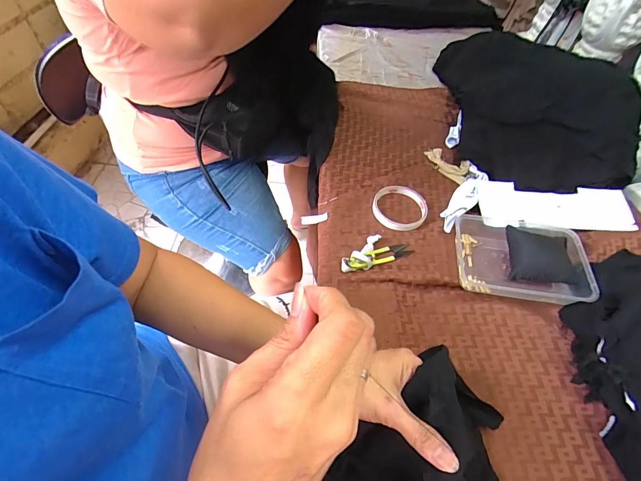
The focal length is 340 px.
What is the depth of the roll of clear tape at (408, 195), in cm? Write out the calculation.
Edge pixels: (371, 209), (428, 209)
Physical size ≈ 8.9 cm
Apparent size = 428 - 371 = 57 px
Distance from the camera = focal length · physical size / apparent size = 340 · 8.9 / 57 = 53.1 cm
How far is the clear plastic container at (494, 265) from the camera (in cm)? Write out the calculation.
Edge pixels: (455, 251), (592, 271)
Physical size ≈ 19.5 cm
Apparent size = √((592 - 455)² + (271 - 251)²) = 138 px
Distance from the camera = focal length · physical size / apparent size = 340 · 19.5 / 138 = 48.0 cm
